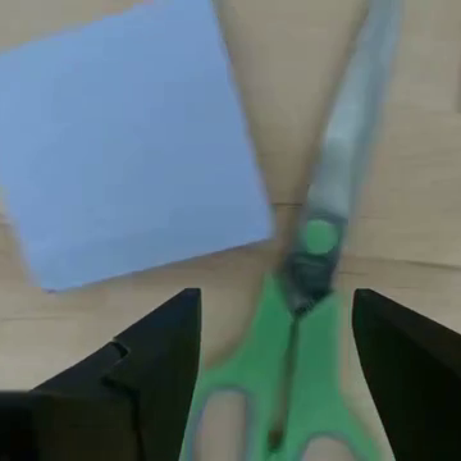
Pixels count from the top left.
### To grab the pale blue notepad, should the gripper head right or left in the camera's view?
left

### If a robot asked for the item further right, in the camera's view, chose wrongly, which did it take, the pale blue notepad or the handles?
the pale blue notepad

